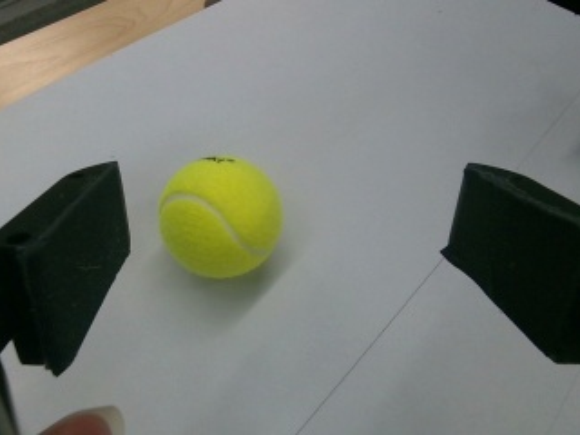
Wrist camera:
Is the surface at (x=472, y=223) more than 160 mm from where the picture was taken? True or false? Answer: false
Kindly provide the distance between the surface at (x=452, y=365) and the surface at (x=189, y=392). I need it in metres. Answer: That's roughly 0.143 m.
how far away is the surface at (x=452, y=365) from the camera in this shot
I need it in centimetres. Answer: Close to 22.2 cm.
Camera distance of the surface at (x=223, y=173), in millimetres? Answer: The surface at (x=223, y=173) sits about 192 mm away.
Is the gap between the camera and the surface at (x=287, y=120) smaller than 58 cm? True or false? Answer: true
